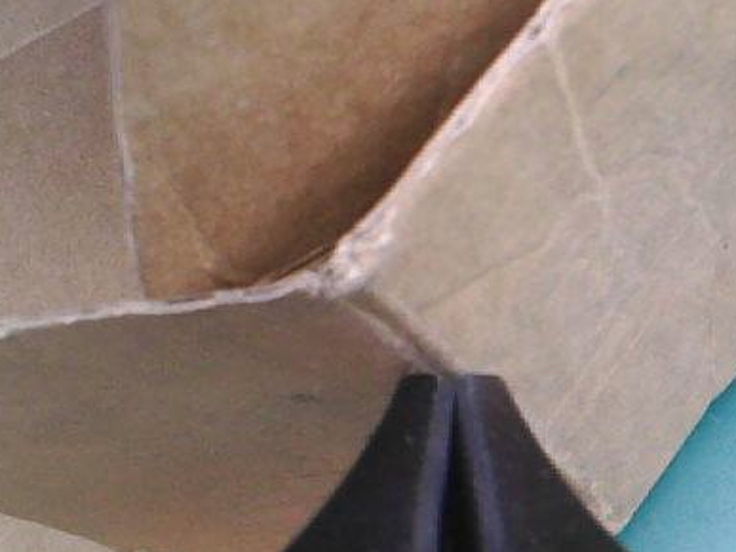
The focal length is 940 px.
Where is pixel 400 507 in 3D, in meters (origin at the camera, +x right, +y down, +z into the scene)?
(0.003, 0.021, 0.088)

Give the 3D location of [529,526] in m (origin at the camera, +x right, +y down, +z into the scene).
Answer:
(0.014, 0.022, 0.085)

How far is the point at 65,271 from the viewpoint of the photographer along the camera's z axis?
34.7 centimetres

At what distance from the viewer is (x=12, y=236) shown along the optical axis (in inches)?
14.13

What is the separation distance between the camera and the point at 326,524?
86 millimetres

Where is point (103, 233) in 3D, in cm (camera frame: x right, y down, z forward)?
(-9.5, -1.6, 35.1)

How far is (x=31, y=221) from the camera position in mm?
360

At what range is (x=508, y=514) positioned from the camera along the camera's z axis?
0.285 feet

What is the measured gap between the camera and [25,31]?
1.344 ft

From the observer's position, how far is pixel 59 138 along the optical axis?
1.235 ft

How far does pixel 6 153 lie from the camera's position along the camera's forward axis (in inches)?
14.94

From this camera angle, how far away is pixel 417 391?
0.113 metres
